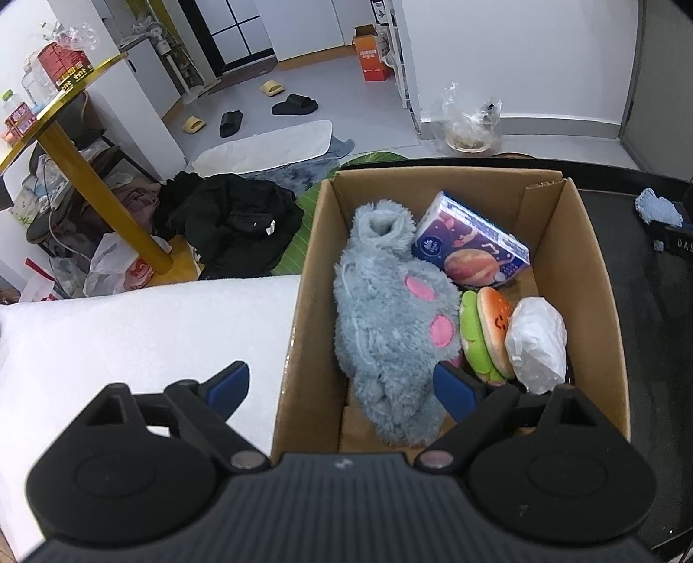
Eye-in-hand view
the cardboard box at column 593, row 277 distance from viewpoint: 0.132 meters
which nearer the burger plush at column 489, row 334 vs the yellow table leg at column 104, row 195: the burger plush
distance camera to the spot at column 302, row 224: 0.953 meters
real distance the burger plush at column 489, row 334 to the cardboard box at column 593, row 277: 0.068 meters
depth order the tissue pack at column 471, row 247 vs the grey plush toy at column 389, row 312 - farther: the tissue pack
